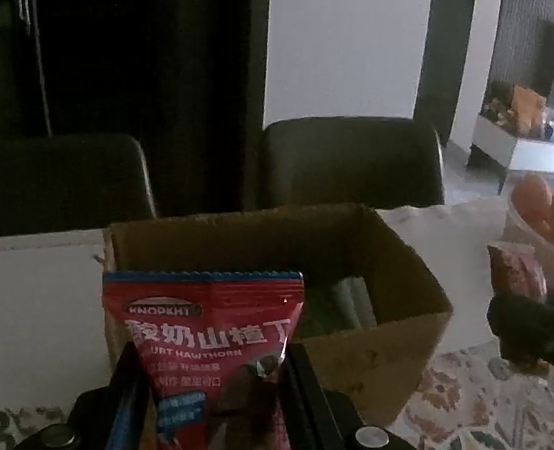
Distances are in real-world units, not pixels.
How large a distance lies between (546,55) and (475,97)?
0.692 m

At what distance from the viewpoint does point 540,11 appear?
7.534 ft

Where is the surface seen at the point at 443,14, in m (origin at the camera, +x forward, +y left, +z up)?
(2.780, -1.257, 1.524)

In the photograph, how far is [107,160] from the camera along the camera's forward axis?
0.586m

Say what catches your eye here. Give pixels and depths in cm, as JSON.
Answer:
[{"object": "red hawthorn snack packet", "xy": [208, 402], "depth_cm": 9.7}]

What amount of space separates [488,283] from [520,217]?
0.370ft

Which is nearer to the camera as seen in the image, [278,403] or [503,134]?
[278,403]

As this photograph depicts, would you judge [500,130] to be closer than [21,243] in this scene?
No

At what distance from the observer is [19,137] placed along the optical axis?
134.8 centimetres

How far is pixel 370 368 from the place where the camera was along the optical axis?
0.959 feet

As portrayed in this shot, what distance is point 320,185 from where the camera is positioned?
0.715 metres

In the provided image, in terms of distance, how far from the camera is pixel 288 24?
50.95 inches

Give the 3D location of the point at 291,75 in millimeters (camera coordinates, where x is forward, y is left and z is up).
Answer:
(1398, -58, 494)

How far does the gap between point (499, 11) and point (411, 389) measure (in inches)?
108.70

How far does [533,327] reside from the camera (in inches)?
5.30

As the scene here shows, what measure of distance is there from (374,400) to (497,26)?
2.777 metres

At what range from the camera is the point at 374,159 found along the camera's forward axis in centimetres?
75.3
